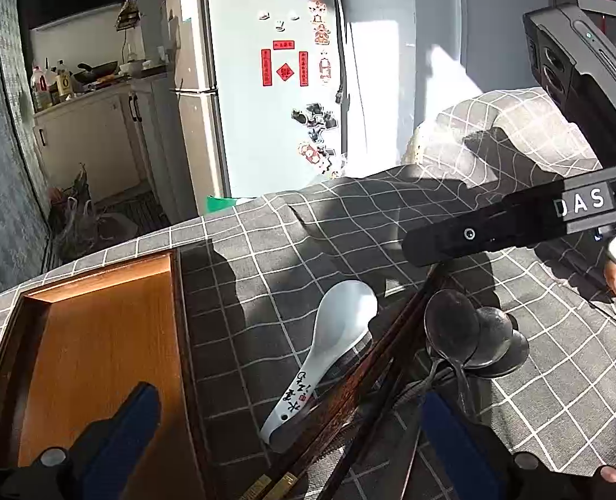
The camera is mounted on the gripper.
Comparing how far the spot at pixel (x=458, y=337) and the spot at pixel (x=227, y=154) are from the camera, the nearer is the spot at pixel (x=458, y=337).
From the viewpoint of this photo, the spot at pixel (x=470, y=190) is 17.3 inches away.
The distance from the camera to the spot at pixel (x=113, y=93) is 63.2 inches.
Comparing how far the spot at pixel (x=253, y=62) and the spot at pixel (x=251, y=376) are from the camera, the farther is the spot at pixel (x=253, y=62).
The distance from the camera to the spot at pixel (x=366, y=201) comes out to 16.6 inches.
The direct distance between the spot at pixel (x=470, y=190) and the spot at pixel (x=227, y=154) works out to 23.8 inches.
